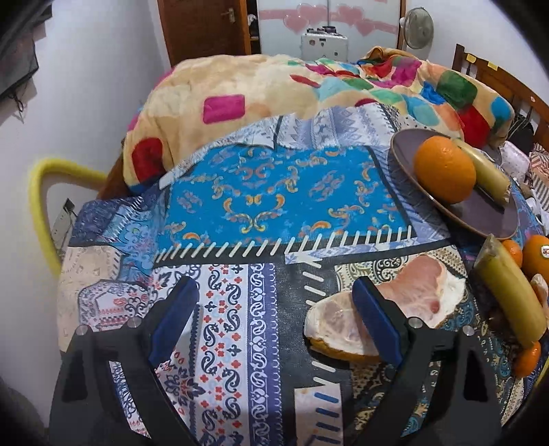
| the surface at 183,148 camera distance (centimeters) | 42.0 |
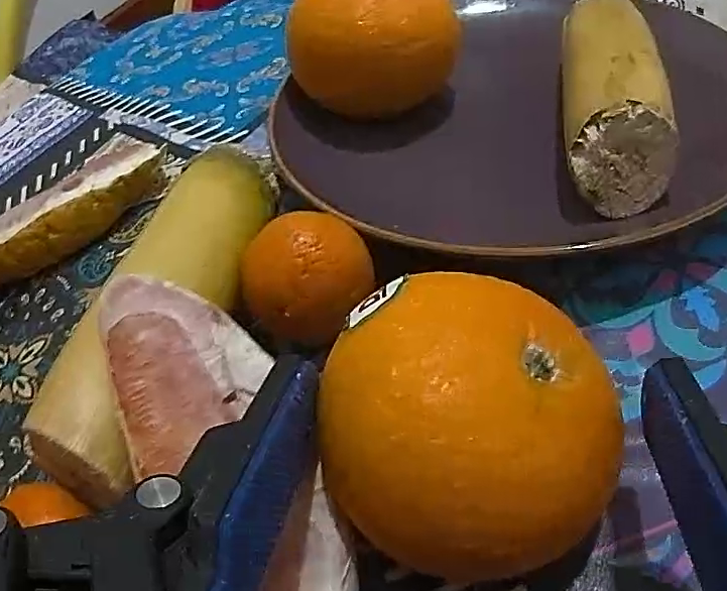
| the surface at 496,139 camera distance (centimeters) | 22.0 |
